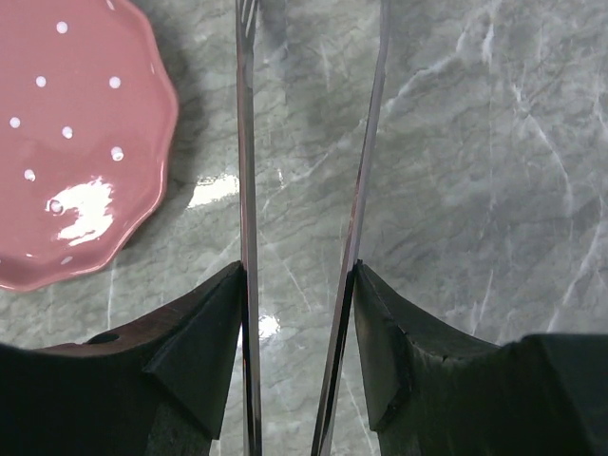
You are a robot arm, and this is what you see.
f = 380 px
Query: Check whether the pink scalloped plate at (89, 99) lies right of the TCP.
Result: no
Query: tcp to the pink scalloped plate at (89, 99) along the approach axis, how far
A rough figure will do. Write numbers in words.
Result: twelve centimetres
